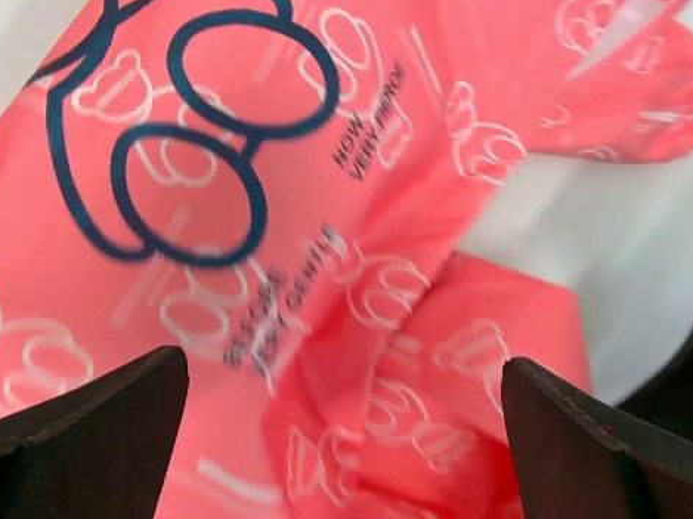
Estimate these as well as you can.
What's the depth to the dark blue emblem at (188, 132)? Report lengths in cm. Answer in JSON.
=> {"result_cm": 22.7}
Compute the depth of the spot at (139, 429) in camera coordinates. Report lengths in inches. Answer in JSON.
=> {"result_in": 4.7}
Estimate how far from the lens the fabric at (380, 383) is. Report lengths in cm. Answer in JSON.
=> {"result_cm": 30.1}
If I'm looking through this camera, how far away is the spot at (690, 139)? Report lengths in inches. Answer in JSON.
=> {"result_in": 15.9}
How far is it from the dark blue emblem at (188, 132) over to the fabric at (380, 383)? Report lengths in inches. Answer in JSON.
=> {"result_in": 6.2}
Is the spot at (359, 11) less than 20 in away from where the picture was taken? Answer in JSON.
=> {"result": true}
